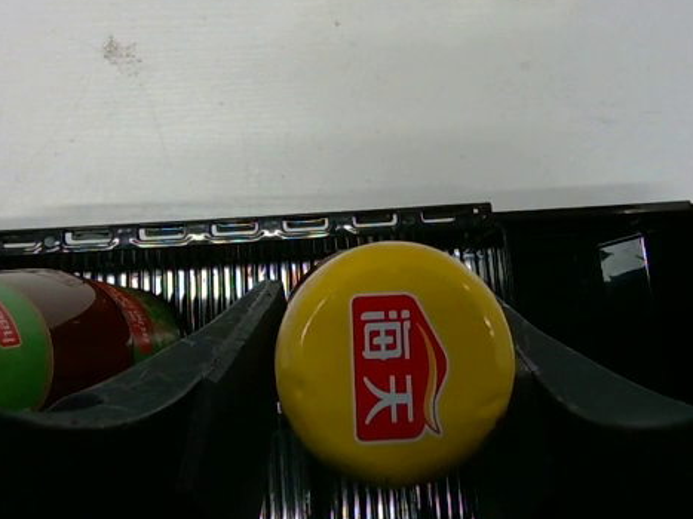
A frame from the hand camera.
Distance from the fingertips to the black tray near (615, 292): 6.8 inches.
